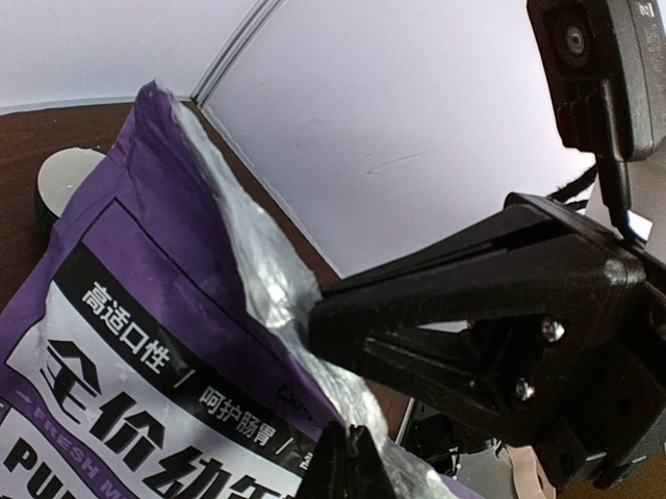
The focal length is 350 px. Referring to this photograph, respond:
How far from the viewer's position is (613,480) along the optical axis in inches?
2.57

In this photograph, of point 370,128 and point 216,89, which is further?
point 216,89

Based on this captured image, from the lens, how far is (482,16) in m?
0.443

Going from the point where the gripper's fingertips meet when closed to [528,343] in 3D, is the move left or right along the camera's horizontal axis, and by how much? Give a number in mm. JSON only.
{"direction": "right", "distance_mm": 49}

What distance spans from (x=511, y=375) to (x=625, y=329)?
0.036 metres

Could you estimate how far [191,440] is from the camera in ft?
0.323

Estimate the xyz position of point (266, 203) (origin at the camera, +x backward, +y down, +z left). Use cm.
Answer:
(-60.4, -10.1, 13.2)

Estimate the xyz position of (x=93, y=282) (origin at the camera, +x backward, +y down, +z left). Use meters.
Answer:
(-0.089, 0.007, 0.077)

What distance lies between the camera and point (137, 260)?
0.303 feet

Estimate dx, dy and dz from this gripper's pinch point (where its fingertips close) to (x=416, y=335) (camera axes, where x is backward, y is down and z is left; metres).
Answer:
(-0.010, -0.030, -0.022)

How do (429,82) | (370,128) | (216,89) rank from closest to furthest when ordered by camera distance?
(429,82) < (370,128) < (216,89)

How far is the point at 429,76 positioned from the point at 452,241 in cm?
52.6

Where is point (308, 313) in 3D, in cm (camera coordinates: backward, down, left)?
(-9.0, 1.4, 0.9)

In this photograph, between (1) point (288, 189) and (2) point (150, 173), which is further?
(1) point (288, 189)

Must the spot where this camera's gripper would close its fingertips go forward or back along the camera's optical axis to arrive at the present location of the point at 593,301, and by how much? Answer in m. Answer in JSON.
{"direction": "back", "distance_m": 0.027}

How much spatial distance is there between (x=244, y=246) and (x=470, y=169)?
21.30 inches

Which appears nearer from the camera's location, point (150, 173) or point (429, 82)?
point (150, 173)

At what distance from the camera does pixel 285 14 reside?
0.554 metres

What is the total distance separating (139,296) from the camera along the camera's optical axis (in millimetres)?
93

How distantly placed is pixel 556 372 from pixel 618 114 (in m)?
0.068

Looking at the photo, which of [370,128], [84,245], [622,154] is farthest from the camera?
[370,128]

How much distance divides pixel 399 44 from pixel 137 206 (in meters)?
0.569

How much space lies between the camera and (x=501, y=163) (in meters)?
0.523

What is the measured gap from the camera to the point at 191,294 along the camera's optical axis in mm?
97

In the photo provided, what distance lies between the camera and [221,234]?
0.097m

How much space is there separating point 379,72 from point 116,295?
0.576m

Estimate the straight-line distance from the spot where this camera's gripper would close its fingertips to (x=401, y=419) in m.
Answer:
0.479
